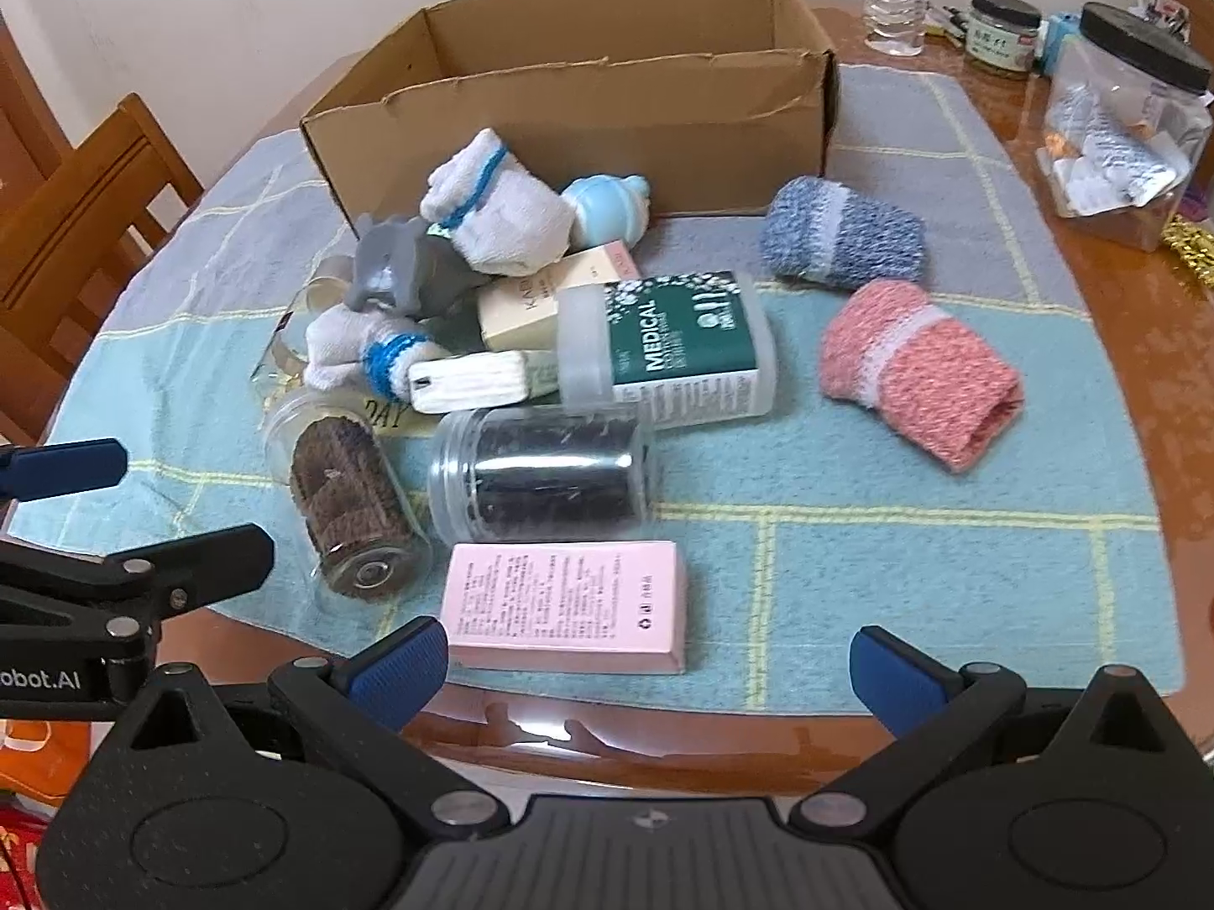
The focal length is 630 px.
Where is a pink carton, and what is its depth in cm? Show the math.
Location: (520, 605)
Opposite edges: (563, 544), (563, 672)
Size in the image = 672 - 544 = 128 px
Actual size ≈ 4.2 cm
Depth = focal length * actual size / size in the image = 630 * 4.2 / 128 = 20.7 cm
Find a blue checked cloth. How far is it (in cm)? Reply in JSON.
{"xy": [813, 526], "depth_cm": 22.7}
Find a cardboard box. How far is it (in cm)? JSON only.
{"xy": [693, 79], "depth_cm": 24.8}
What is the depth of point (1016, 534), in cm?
21.4
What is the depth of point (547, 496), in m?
0.20
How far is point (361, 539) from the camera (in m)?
0.20
